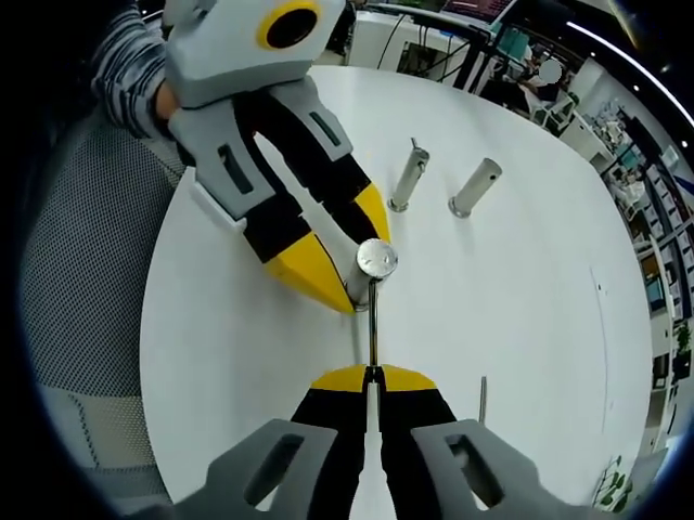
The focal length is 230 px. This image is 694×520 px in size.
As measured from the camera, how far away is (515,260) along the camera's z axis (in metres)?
0.202

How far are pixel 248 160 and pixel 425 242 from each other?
152mm

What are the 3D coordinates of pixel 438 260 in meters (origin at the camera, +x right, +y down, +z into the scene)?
(0.066, -0.003, 0.186)

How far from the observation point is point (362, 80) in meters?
0.312

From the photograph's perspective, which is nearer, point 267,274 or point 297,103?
point 297,103

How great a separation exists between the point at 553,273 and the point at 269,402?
0.319 metres

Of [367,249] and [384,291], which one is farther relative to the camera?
[384,291]

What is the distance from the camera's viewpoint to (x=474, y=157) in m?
0.261

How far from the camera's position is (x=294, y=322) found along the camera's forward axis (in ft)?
0.492

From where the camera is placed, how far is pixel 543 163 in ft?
1.055

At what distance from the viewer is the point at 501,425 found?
0.134 meters

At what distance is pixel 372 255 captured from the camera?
0.106 meters

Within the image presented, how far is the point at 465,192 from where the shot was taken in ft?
0.620

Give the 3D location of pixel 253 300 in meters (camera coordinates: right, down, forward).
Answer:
(-0.077, 0.026, 0.151)

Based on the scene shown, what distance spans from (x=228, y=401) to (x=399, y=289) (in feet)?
0.500

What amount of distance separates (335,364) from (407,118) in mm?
311

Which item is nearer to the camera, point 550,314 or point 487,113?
point 550,314

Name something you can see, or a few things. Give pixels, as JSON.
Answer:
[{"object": "cotter pin", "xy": [371, 319]}]
